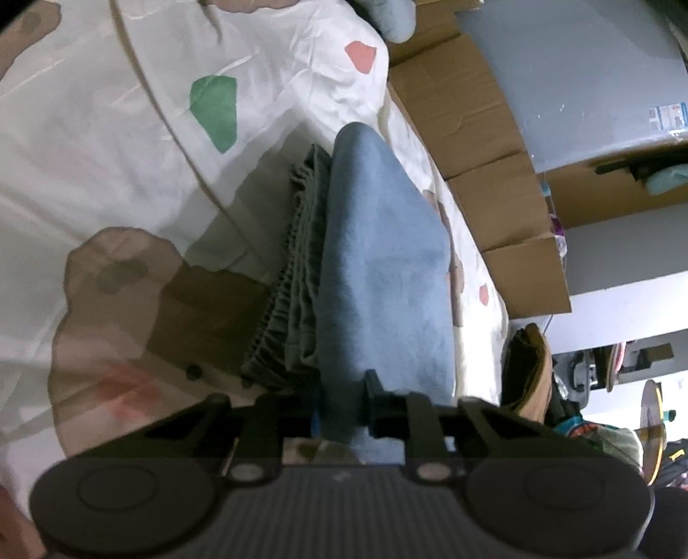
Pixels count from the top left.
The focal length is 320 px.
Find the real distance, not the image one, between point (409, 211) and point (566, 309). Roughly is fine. roughly 680 mm
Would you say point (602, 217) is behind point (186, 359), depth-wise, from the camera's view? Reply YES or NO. YES
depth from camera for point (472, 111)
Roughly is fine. roughly 508 mm
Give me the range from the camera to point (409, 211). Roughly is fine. roughly 250 mm
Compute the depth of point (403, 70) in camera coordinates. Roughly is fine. roughly 499 mm
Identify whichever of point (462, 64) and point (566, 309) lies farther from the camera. point (566, 309)
